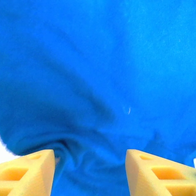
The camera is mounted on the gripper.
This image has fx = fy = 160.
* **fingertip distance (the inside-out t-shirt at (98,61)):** 74 mm
